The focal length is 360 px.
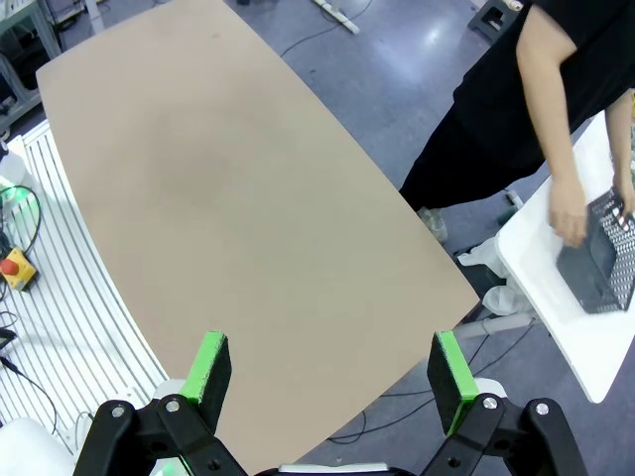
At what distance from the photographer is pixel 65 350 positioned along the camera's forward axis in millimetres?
668

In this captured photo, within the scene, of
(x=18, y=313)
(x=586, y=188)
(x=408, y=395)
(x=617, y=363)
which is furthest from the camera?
(x=408, y=395)

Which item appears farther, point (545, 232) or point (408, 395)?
point (408, 395)

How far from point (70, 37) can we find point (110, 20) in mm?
321

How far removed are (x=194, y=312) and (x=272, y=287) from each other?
5.99 inches

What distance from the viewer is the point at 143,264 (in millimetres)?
632

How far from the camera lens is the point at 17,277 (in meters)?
0.634

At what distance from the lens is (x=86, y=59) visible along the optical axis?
0.753 meters

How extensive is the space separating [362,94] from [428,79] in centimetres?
53.4

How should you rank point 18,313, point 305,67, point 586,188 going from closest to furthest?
point 18,313
point 586,188
point 305,67

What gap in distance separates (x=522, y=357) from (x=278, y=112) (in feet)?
5.656

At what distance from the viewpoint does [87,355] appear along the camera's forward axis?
0.676 meters

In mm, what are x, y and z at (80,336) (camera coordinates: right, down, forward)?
(-550, 207, 685)

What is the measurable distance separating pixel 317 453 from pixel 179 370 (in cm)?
108.4

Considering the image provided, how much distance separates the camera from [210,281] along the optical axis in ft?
2.120

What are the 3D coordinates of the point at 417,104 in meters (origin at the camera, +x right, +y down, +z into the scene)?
(0.604, -0.874, 2.039)

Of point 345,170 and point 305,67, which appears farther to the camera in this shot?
point 305,67

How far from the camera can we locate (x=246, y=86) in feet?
2.599

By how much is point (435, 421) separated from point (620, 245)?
3.797 ft

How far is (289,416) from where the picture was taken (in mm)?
595

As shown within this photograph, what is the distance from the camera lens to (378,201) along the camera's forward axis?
0.757 m

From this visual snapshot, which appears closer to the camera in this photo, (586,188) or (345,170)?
(345,170)

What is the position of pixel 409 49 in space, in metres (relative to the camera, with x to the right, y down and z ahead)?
(0.635, -1.391, 2.212)
